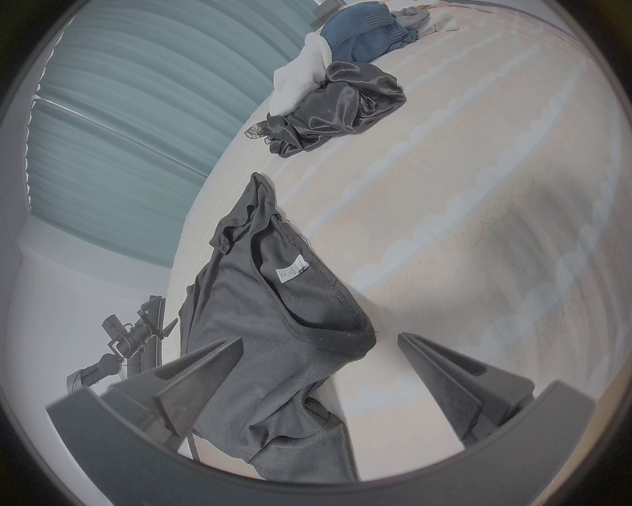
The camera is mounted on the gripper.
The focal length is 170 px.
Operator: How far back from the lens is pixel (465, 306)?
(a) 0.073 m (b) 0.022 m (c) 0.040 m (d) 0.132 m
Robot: a
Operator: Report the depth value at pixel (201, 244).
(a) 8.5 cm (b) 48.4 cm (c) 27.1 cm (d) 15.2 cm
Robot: b
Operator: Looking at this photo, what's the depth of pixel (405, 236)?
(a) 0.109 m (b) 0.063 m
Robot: a
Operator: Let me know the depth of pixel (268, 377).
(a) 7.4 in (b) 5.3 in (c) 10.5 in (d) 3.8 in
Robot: b
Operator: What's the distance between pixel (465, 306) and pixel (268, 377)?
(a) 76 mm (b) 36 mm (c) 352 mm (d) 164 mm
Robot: d
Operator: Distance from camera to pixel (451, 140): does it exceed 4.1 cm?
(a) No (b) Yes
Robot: b
